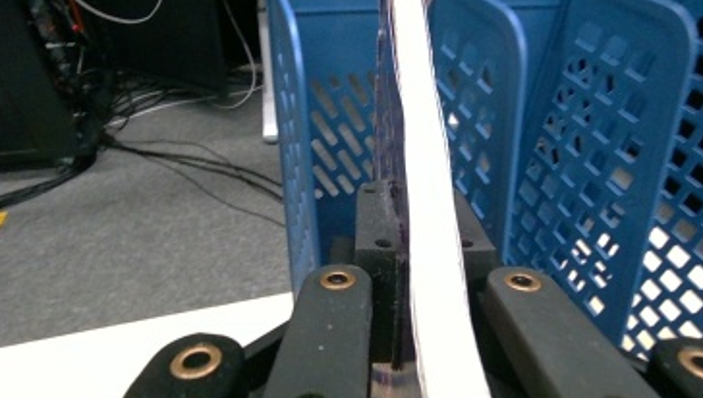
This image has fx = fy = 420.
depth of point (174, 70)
That's 161.0 centimetres.

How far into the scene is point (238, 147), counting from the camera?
That's 160.4 centimetres.

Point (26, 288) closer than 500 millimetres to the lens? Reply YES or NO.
NO

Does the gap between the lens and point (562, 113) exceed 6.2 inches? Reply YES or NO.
YES

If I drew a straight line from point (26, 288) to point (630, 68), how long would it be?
Approximately 136.6 centimetres.

